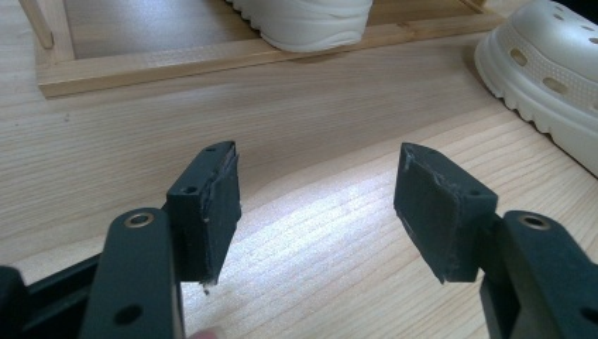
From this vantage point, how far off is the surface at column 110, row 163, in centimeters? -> 16cm
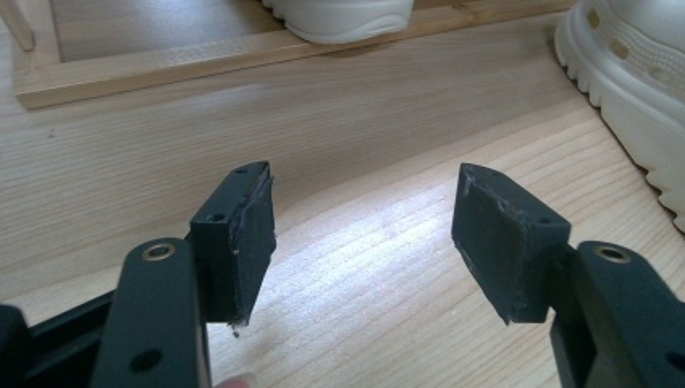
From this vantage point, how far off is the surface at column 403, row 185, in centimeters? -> 18cm
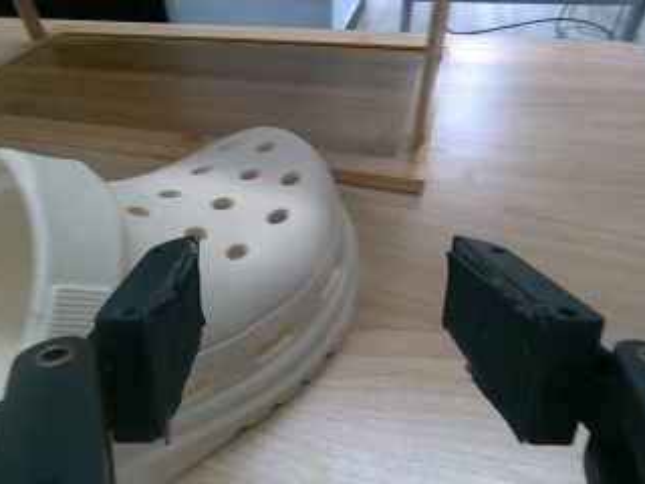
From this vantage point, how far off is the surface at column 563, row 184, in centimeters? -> 28cm
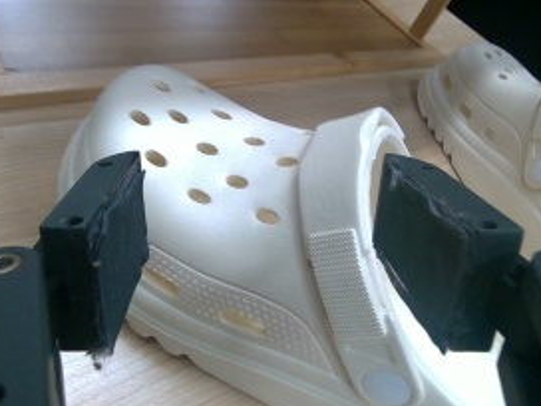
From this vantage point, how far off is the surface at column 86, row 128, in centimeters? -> 18cm
